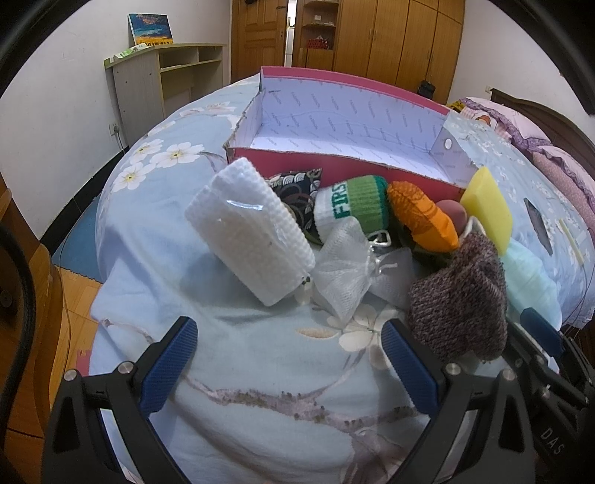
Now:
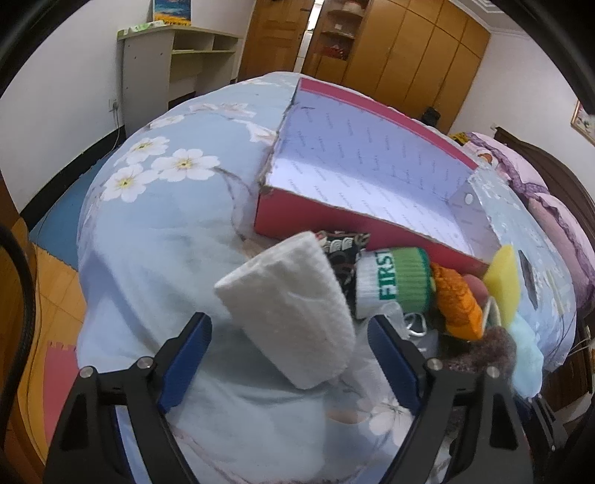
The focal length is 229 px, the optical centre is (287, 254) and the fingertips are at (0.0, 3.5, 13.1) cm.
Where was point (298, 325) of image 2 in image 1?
[243, 230]
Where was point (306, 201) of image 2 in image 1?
[262, 152]
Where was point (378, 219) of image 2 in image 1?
[331, 155]
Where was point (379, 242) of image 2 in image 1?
[338, 177]
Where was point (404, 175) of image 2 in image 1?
[378, 134]
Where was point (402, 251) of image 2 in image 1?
[357, 178]
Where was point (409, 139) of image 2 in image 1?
[374, 99]
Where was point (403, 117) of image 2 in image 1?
[365, 81]
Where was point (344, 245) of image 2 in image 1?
[296, 179]
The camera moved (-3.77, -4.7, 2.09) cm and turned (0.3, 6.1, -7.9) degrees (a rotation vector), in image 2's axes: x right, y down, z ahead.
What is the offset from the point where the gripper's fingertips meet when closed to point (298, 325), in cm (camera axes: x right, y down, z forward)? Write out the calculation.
In image 1: (243, 230)
Lens distortion: small
Corrected for the turn = (243, 230) rotated by (-0.3, -6.1, 7.9) degrees = (221, 223)
Shift in y = 223 − 325 = -102 px
Pixels from centre = 223 − 254 = -31 px
Depth = (focal length × move down − pixels from centre × move ahead) ÷ shift = (229 × (-4.7) − (-31) × 2.09) ÷ (-102) = (-1076.3 − (-64.79)) ÷ (-102) = -1011.51 ÷ (-102) = 9.9 cm
Right of the camera = (x − centre x) × depth ÷ focal length = (298 − 287) × 9.9 ÷ 229 = 0.5 cm
Down from the camera = (y − centre y) × depth ÷ focal length = (325 − 254) × 9.9 ÷ 229 = 3.1 cm
Offset = (right, down, depth) − fingertips = (0.5, 3.1, 9.9) − (0.0, 3.5, 13.1) = (0.5, -0.4, -3.2) cm
Between the fingers? maybe
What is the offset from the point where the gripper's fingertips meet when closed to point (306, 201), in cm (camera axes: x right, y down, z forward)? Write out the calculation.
In image 1: (262, 152)
Lens distortion: small
Corrected for the turn = (262, 152) rotated by (-0.3, -6.1, 7.9) degrees = (252, 148)
Shift in x = 252 − 306 = -54 px
Pixels from centre = 252 − 287 = -35 px
Depth = (focal length × move right − pixels from centre × move ahead) ÷ shift = (229 × (-3.77) − (-35) × 2.09) ÷ (-54) = (-863.33 − (-73.15)) ÷ (-54) = -790.18 ÷ (-54) = 14.6 cm
Right of the camera = (x − centre x) × depth ÷ focal length = (306 − 287) × 14.6 ÷ 229 = 1.2 cm
Down from the camera = (y − centre y) × depth ÷ focal length = (201 − 254) × 14.6 ÷ 229 = -3.4 cm
Offset = (right, down, depth) − fingertips = (1.2, -3.4, 14.6) − (0.0, 3.5, 13.1) = (1.2, -6.9, 1.5) cm
Between the fingers? no
